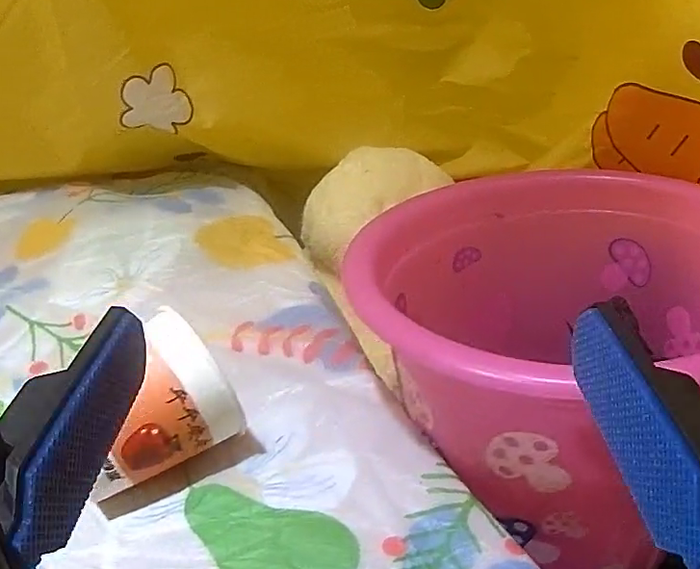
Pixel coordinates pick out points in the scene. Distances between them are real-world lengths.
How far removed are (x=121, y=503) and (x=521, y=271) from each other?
0.287 metres

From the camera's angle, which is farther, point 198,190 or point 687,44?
point 198,190

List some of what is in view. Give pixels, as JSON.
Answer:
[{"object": "pink bucket", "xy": [563, 331]}]

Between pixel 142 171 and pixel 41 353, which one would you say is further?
pixel 142 171

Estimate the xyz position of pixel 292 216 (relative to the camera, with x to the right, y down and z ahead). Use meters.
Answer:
(-0.055, -0.064, 0.561)

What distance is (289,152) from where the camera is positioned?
0.544m

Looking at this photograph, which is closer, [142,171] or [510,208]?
[510,208]

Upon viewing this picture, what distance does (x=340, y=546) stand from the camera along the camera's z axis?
230 millimetres

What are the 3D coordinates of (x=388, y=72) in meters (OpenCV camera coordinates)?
(0.039, -0.211, 0.567)

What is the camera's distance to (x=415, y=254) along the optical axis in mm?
350

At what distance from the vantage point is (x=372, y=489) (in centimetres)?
25.5

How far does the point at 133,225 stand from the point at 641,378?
43.3cm

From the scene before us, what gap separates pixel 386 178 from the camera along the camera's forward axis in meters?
0.476

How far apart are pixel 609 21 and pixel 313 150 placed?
0.299m

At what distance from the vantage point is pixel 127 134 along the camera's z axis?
0.472 metres

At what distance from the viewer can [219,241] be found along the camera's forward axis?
44.5 centimetres

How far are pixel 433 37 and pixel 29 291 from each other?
1.448ft

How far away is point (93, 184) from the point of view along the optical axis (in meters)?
0.519
